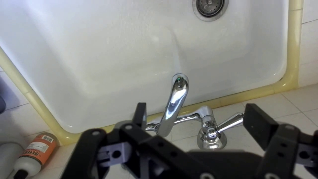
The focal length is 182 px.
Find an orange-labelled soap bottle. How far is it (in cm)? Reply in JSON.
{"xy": [38, 149], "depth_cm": 55.2}
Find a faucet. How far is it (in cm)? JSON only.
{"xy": [207, 115], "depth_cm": 38.8}
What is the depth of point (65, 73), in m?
0.674
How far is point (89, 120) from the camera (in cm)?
65.1
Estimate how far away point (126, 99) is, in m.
0.686
